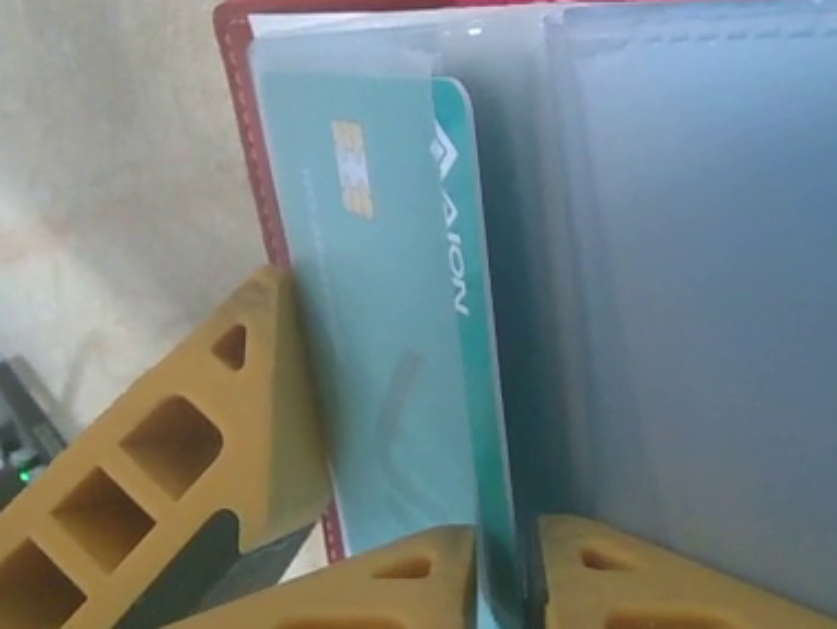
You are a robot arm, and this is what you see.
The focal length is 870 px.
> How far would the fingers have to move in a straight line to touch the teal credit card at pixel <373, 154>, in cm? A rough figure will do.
~5 cm
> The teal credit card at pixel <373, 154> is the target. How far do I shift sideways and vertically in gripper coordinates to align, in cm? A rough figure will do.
left: 2 cm, up: 4 cm
